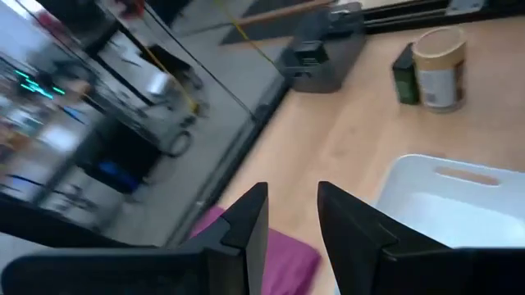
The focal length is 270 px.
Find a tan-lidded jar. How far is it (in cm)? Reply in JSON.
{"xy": [438, 47], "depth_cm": 34.3}
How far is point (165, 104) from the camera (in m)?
3.132
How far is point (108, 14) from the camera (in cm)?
249.9
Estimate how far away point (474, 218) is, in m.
0.301
